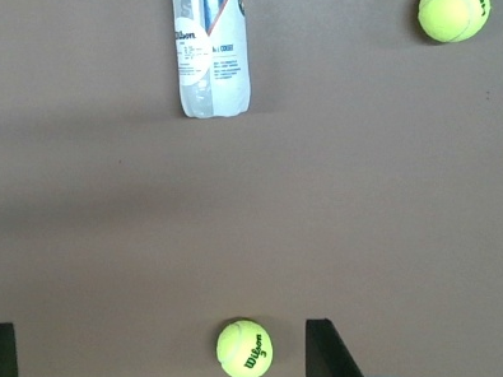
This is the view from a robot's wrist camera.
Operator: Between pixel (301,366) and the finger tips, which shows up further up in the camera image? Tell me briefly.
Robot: In the camera image, the finger tips appear further up.
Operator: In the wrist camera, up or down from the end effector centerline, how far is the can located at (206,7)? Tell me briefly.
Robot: 15.7 cm up in the tool frame.
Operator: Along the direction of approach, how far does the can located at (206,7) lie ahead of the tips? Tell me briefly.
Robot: Around 31.8 cm to go.
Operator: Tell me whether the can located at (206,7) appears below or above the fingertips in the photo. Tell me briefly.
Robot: The can located at (206,7) appears above the fingertips in the photo.
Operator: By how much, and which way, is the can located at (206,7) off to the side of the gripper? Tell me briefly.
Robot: Close to 2.6 cm right.
